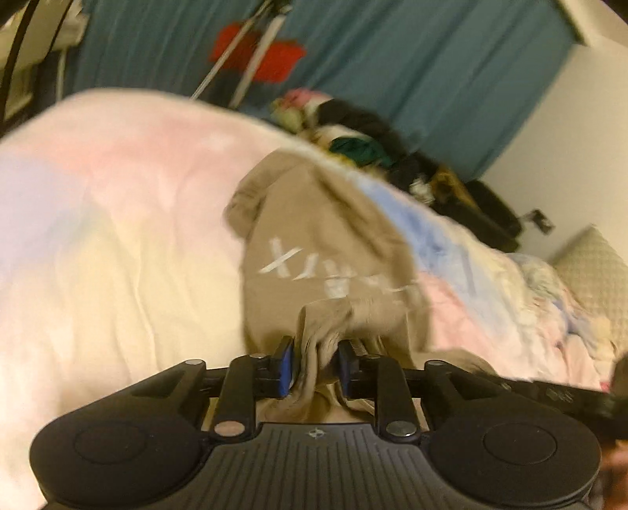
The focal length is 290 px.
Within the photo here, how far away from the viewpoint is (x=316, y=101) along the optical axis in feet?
3.74

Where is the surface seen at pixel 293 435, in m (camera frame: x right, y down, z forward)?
(-0.006, 0.036, 0.061)

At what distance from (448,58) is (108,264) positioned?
6.365 feet

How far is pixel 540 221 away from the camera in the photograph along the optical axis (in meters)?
1.52

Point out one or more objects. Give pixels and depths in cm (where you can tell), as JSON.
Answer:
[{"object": "teal curtain", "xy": [431, 70], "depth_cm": 136.0}, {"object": "tripod", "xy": [259, 57], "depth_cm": 80.5}, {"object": "quilted pillow", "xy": [596, 274]}, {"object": "tan shirt", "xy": [314, 235]}]

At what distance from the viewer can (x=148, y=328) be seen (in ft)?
0.48

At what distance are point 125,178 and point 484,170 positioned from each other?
2.43m

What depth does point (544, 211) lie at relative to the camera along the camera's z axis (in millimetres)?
1539

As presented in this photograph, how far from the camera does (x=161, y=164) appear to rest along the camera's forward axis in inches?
9.76

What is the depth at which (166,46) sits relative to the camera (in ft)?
3.35

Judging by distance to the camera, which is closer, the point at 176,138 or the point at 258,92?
the point at 176,138

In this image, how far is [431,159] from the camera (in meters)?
1.84

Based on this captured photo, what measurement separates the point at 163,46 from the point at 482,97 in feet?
6.43

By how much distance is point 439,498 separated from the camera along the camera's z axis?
0.04 metres

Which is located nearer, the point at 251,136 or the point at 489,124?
the point at 251,136

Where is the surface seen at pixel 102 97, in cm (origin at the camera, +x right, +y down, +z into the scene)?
(-31.5, -25.6, 28.0)

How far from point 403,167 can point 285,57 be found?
27.92 inches

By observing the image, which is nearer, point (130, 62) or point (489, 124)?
point (130, 62)
